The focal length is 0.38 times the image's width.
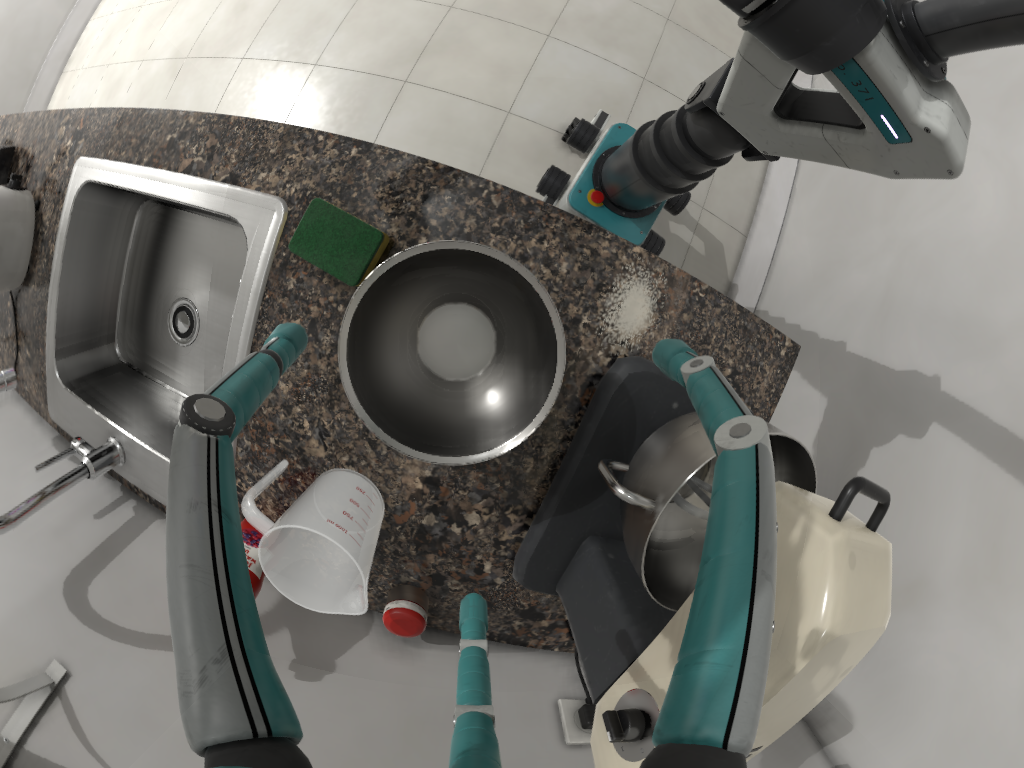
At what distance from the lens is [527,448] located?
463mm

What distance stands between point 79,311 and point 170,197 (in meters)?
0.39

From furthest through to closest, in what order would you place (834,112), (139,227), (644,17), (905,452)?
(644,17)
(905,452)
(139,227)
(834,112)

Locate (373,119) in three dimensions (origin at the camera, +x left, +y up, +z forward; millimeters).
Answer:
(489, 934, 1104)

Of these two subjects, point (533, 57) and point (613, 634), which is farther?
point (533, 57)

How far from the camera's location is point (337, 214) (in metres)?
0.35

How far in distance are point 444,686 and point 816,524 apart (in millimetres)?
509

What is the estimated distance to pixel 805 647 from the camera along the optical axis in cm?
14.0

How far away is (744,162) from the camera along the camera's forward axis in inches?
48.30

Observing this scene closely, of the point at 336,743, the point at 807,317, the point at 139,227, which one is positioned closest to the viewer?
the point at 336,743

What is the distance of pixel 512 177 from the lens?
1204mm

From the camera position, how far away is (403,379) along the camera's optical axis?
40.5 cm

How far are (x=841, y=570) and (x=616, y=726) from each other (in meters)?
0.21

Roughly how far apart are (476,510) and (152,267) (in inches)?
29.70

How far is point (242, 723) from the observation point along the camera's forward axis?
25 mm

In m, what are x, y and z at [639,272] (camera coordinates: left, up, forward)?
(-0.146, 0.128, 0.420)

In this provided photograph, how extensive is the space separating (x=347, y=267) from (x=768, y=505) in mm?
399

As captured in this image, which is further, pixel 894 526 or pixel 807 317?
pixel 807 317

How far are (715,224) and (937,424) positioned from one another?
1.09 meters

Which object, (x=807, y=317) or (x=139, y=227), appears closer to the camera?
(x=139, y=227)

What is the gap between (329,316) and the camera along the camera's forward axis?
0.41 metres

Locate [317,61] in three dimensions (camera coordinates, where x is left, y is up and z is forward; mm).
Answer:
(745, 1236, 1007)

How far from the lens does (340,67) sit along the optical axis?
1.03m
